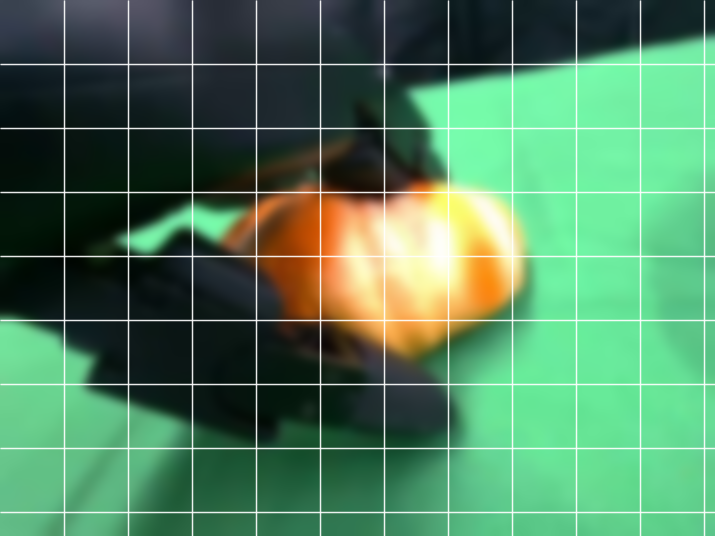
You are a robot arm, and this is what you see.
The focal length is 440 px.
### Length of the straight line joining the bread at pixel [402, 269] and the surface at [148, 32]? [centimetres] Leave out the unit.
7.8

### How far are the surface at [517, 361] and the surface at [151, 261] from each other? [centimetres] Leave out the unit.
10.0

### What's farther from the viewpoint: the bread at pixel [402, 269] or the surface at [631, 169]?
surface at [631, 169]

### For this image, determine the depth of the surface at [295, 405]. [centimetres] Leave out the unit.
8.5

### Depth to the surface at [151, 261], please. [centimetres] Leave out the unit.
7.9

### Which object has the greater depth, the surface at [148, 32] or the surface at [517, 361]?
surface at [517, 361]

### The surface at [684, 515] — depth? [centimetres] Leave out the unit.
8.5

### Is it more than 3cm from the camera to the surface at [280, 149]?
yes

